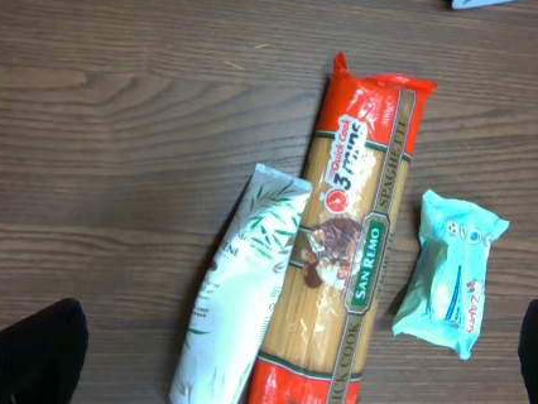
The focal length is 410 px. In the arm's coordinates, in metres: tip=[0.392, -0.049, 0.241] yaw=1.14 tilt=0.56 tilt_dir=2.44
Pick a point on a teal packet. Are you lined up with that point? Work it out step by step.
Teal packet: pixel (440, 316)
Spot straight below the gripper: (248, 247)
Offset right in the picture ≈ 0.144 m
Offset up in the picture ≈ -0.053 m
Picture right, in the arm's axes = (cos(yaw), sin(yaw)) = (cos(1.14), sin(1.14)) = (0.418, 0.909)
Picture up, in the arm's axes = (-sin(yaw), cos(yaw)) = (-0.909, 0.418)
Move = offset right × picture right + offset up × picture up = 0.144 × (0.418, 0.909) + (-0.053) × (-0.909, 0.418) = (0.108, 0.109) m
Target = tip + move = (0.392, -0.049) + (0.108, 0.109) = (0.500, 0.060) m
Distance to move = √(0.108² + 0.109²) = 0.153 m
Lined up (within 0.02 m)? 0.153 ≥ 0.02, so no
